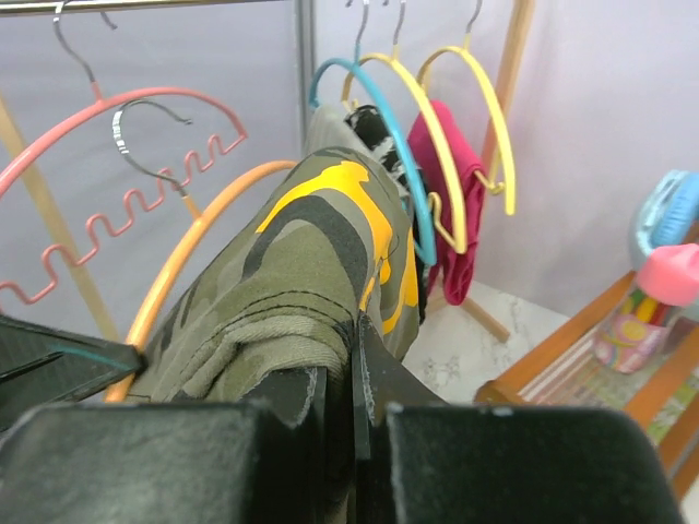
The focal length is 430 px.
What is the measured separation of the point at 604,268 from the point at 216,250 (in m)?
0.728

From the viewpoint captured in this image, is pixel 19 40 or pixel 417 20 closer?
pixel 19 40

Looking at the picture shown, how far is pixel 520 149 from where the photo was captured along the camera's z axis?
741 mm

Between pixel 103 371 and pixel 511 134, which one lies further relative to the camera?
pixel 511 134

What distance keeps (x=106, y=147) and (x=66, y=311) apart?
0.249 meters

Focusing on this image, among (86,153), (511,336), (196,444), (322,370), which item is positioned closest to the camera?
(196,444)

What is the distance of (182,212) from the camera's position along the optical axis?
74.1 cm

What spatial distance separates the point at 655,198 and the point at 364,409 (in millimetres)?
557

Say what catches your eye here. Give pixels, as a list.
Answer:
- blue plastic hanger (406, 164)

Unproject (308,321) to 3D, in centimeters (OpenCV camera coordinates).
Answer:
(-1.0, 1.5, 10.7)

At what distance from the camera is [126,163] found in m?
0.621

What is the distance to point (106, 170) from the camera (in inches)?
23.56

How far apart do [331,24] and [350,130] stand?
40.6 centimetres

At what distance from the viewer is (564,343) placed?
0.415 metres

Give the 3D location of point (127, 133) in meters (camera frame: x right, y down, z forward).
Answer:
(-0.314, -0.185, 0.604)

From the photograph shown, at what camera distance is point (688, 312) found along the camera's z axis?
1.450 ft

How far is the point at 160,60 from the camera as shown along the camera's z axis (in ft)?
2.032

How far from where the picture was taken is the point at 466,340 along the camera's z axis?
0.803 meters
